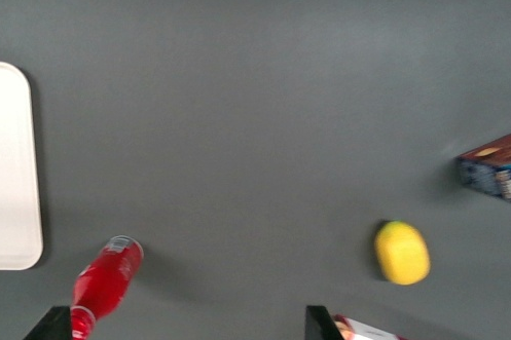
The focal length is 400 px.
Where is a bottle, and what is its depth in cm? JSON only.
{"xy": [100, 287], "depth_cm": 39.3}
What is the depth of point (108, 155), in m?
0.502
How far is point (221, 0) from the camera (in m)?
0.468
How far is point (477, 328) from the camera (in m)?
0.539
